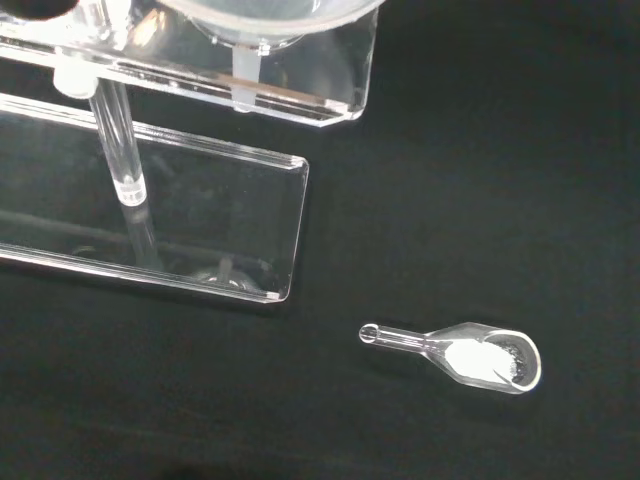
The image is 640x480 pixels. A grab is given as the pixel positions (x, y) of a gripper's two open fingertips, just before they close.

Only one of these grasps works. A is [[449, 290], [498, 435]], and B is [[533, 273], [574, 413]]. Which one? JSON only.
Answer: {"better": "A", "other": "misses"}

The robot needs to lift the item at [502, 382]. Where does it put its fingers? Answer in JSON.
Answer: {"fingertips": [[481, 299], [488, 423]]}

